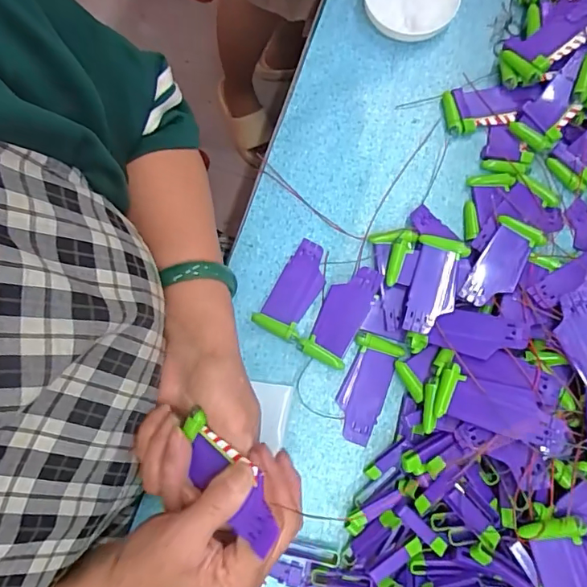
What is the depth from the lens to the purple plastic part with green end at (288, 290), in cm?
43.4
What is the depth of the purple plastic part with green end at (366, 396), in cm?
41.6
